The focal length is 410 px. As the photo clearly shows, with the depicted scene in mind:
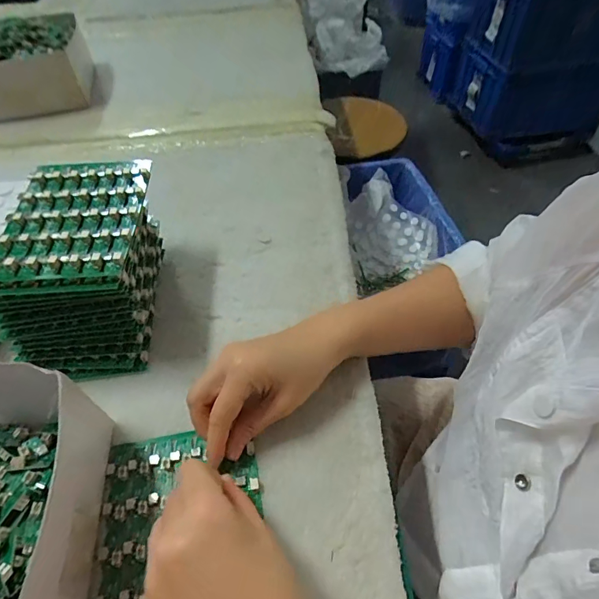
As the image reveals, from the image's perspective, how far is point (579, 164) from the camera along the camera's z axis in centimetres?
192.8

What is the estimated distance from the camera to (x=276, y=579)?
0.711 ft

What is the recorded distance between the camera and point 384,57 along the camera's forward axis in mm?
1377

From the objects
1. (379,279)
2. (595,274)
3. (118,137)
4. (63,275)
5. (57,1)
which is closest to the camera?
(595,274)

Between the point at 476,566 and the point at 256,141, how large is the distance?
0.594 meters

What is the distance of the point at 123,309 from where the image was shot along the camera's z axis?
35.7 centimetres

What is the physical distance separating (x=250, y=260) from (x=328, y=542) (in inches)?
11.70

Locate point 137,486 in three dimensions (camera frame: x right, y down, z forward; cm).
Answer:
(-12.7, 14.7, 31.8)

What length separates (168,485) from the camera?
320mm

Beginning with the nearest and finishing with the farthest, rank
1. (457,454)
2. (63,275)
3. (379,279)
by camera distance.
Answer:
(63,275) < (457,454) < (379,279)

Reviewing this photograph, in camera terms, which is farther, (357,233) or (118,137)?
(357,233)

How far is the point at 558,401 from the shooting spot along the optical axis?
0.262 metres

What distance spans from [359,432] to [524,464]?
123 mm

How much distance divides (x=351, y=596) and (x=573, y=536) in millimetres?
147

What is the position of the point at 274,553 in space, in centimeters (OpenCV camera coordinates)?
(-1.5, 14.6, 23.2)

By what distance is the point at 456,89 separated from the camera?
6.911 feet

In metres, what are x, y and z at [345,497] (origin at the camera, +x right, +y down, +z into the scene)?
(0.035, 0.151, 0.311)

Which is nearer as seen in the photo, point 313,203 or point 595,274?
point 595,274

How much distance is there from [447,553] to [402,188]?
76.5 centimetres

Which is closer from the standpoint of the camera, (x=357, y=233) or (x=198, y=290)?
(x=198, y=290)

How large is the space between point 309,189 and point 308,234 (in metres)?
0.082

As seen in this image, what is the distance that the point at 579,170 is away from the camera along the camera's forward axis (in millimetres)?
1977

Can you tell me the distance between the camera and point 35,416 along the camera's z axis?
33.2cm
